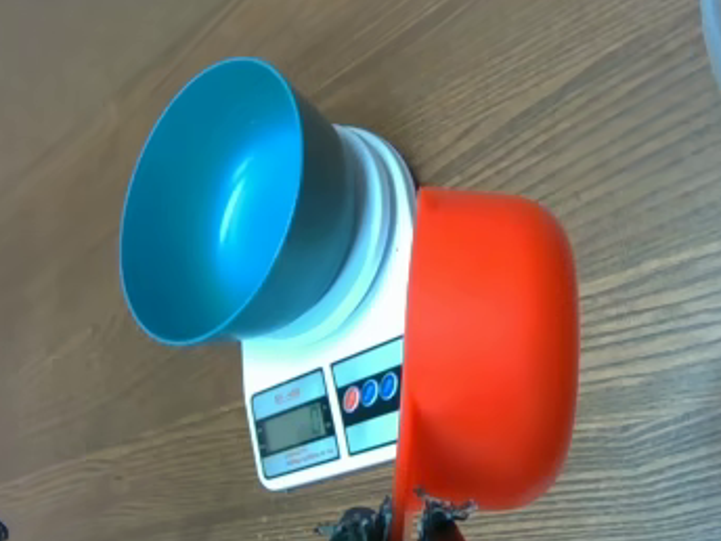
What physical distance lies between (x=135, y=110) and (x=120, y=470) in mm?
350

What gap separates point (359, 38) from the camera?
49.6cm

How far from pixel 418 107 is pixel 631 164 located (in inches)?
6.06

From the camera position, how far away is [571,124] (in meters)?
0.360

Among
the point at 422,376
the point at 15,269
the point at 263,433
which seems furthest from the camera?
the point at 15,269

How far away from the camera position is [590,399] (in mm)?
316

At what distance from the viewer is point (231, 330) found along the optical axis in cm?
36.0

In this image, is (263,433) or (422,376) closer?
(422,376)

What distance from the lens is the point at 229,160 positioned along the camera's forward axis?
0.459 meters

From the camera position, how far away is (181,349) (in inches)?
21.77

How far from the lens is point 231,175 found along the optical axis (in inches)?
18.31

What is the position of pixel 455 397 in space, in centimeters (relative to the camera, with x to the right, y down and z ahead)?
(1.4, 1.8, 9.6)

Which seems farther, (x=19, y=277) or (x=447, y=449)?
(x=19, y=277)

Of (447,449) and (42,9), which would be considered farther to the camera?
(42,9)

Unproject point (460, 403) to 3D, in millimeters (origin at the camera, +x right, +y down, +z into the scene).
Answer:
(14, 19, 96)

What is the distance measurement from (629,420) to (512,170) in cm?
15.1

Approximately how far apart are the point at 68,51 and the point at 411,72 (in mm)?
397

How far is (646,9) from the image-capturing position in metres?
0.345

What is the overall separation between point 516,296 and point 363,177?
0.997ft

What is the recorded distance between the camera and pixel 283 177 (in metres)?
0.443

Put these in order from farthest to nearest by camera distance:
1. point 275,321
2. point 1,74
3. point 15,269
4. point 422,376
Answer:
1. point 15,269
2. point 1,74
3. point 275,321
4. point 422,376

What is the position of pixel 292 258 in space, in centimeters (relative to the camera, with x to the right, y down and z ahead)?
(-3.3, -0.5, 34.5)

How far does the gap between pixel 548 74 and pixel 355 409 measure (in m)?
0.218
